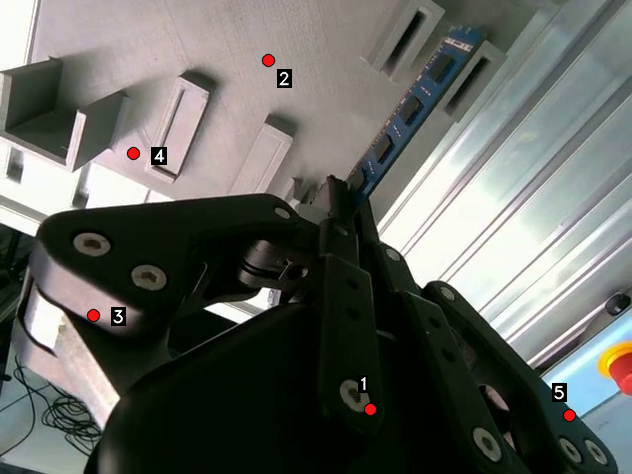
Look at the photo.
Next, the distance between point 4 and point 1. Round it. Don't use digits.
Twenty-one centimetres.
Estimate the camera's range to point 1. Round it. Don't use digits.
Six centimetres.
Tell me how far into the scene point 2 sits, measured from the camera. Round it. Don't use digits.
Twenty centimetres.
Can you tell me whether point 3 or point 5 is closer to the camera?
Point 3.
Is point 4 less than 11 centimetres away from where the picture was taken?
No.
